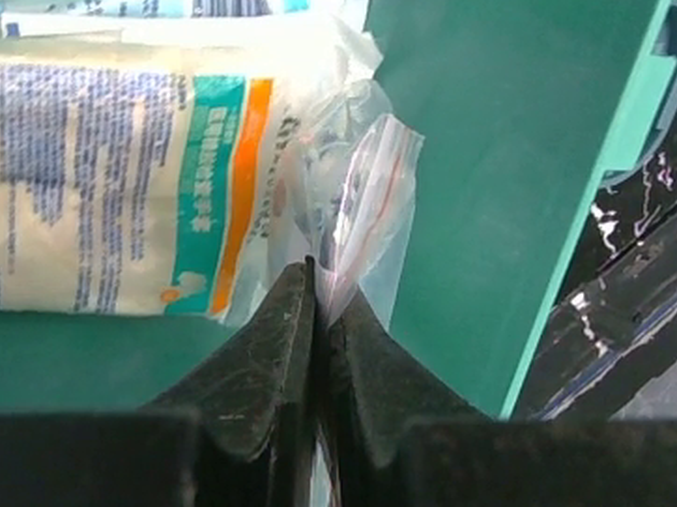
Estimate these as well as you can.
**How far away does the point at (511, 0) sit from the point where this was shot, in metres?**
0.18 m or so.

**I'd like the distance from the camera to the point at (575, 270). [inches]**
Roughly 15 in from the viewpoint.

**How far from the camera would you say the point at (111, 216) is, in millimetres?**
187 mm.

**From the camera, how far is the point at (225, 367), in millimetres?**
Somewhere near 93 mm.

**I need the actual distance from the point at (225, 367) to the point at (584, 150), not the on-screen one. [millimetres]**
Estimated: 105 mm.

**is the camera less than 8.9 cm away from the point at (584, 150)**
no

